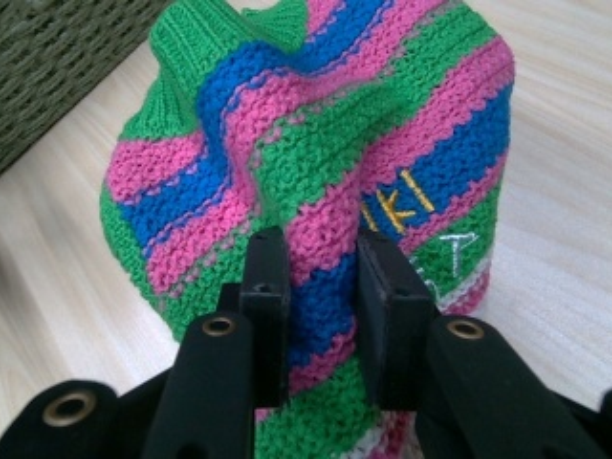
What's the depth to the cloth seen at x=322, y=163?
Answer:
8.7 cm
Figure out the depth difference between the spot at pixel x=563, y=153 and the closer spot at pixel x=437, y=255
Answer:
11.4 cm
Depth to the spot at pixel x=83, y=92, please.
Answer:
34.2 cm
Find the depth of the spot at pixel x=502, y=425.
Answer:
5.0 cm
Tell me the distance from the viewpoint to the spot at pixel x=437, y=203.
Answer:
10.8 cm
